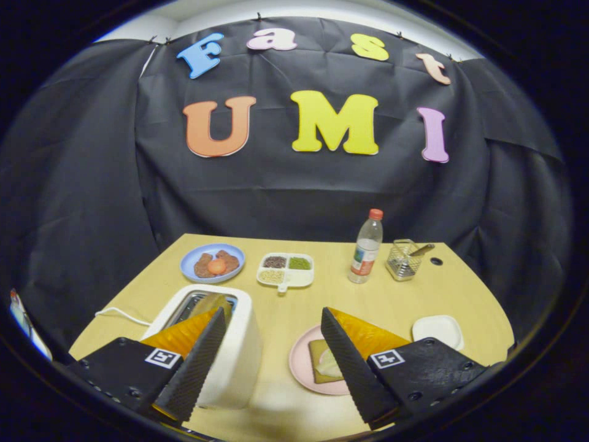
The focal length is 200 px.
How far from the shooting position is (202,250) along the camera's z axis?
0.609 metres

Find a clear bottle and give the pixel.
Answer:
(367, 248)

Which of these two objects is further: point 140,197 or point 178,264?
point 140,197

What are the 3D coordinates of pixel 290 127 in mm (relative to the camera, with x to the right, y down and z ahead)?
(-10, -429, 707)

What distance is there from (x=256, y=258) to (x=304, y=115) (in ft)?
2.137

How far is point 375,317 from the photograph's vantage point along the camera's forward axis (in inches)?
15.17

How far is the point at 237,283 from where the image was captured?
1.627ft

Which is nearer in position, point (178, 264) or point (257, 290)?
point (257, 290)

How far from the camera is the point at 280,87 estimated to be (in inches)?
24.76

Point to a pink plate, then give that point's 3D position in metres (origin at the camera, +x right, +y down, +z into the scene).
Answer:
(300, 362), at (0.016, 0.285, 0.261)

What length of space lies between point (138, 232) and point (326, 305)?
82.3cm

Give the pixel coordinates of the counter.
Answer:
[454,288]

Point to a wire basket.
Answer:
(404, 261)

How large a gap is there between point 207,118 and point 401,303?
1003 millimetres

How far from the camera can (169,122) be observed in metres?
0.616

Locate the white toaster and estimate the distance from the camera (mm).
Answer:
[227, 350], 157 mm

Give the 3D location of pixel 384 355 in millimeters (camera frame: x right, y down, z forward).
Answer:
(43, 70, 62)

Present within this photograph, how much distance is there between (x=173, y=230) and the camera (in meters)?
0.792

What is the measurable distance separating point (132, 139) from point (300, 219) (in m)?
0.866

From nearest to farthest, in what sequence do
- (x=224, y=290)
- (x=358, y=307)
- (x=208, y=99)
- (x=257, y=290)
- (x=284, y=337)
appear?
(x=224, y=290)
(x=284, y=337)
(x=358, y=307)
(x=257, y=290)
(x=208, y=99)

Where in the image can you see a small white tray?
(438, 329)

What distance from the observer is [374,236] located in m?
0.460

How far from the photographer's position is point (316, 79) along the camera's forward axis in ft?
1.996
